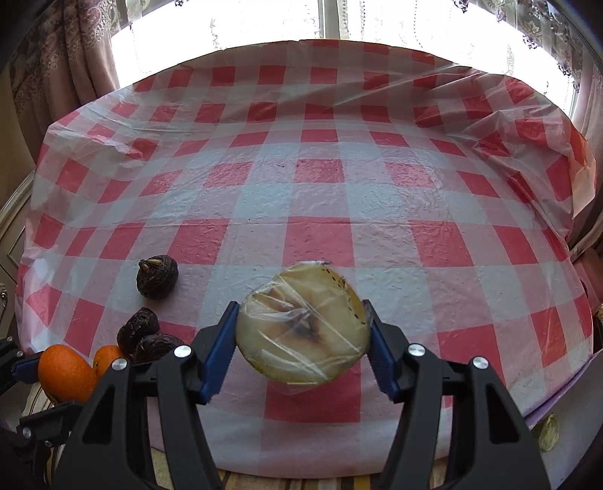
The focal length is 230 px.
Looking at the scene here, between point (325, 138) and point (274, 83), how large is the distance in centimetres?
22.2

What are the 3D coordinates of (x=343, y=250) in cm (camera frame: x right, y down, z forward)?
(3.5, 0.2, 18.6)

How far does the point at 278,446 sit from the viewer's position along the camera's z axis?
9.7cm

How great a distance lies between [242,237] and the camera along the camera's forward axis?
20.3 centimetres

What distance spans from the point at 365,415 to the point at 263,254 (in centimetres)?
14.2

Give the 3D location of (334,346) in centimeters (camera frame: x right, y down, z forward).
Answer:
(1.4, 4.2, 9.2)

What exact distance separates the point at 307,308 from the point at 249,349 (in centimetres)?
3.3

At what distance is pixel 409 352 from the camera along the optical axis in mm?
72

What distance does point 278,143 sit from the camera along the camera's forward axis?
32.3 centimetres

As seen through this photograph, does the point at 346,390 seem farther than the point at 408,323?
No

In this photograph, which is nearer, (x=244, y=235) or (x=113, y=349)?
(x=113, y=349)

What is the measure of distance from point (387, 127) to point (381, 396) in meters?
0.41

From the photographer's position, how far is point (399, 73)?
1.208 feet

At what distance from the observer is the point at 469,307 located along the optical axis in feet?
0.47

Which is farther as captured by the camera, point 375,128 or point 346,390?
point 375,128

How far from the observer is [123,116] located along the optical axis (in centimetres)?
33.7

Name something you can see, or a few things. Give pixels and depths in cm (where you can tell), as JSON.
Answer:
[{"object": "counter", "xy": [320, 196], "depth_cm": 23.2}, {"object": "smaller orange", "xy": [106, 358]}, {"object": "purple-edged box", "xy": [565, 407]}, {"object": "wrapped half fruit", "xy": [303, 326], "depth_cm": 9.8}]

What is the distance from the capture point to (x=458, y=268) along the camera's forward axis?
0.17 m
